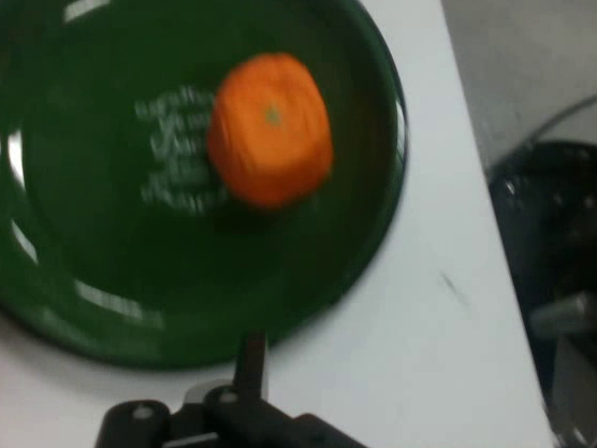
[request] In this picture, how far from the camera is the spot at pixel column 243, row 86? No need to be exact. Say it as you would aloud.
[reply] three hundred nine millimetres
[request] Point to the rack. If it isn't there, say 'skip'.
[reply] skip
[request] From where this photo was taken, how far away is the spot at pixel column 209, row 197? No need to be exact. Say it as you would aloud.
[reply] three hundred thirty millimetres
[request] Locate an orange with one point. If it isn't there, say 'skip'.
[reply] column 270, row 129
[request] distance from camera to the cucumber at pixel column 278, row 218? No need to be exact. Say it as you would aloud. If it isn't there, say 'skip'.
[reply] skip
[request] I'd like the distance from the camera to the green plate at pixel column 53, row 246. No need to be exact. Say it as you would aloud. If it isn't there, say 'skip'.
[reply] three hundred ten millimetres
